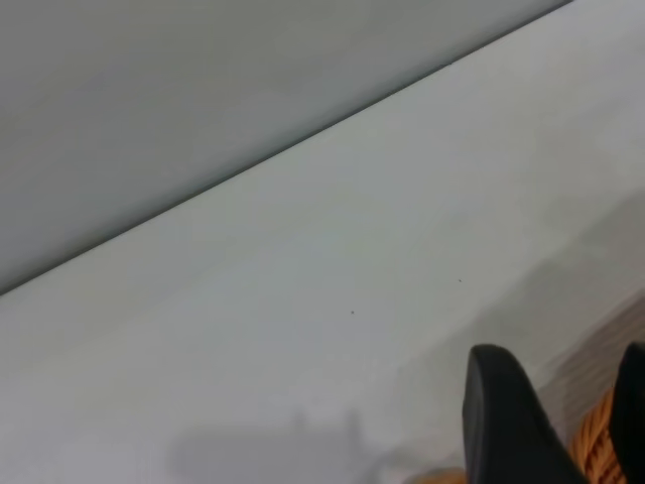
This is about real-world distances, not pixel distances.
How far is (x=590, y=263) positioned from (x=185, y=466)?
0.282 meters

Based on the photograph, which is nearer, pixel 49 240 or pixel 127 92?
pixel 127 92

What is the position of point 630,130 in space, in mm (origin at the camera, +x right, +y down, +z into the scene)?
(216, -86, 449)

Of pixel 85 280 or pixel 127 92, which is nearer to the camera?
pixel 127 92

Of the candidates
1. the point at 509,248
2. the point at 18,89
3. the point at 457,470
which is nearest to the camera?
the point at 18,89

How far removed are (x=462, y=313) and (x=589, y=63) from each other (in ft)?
0.751

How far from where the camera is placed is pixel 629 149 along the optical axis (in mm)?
442

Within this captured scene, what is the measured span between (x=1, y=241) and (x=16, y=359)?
72 mm

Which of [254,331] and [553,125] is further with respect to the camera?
[553,125]

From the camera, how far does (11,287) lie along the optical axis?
411 mm

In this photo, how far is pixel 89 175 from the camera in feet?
1.217

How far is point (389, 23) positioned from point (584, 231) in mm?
189

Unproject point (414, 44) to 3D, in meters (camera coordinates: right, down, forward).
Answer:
(0.061, -0.145, 0.441)

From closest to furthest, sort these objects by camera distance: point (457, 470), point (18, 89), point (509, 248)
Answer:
point (18, 89) → point (457, 470) → point (509, 248)

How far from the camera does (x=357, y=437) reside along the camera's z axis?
1.189ft

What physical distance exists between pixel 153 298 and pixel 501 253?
228 millimetres

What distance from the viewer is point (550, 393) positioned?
373mm

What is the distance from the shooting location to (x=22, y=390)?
371mm

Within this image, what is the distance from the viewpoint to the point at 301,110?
1.420ft

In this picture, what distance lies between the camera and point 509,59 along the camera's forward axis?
47.4cm

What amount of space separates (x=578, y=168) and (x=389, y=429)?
0.739ft

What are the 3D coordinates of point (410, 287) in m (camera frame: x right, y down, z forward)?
(0.053, 0.025, 0.399)

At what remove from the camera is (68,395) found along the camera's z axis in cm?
37.0
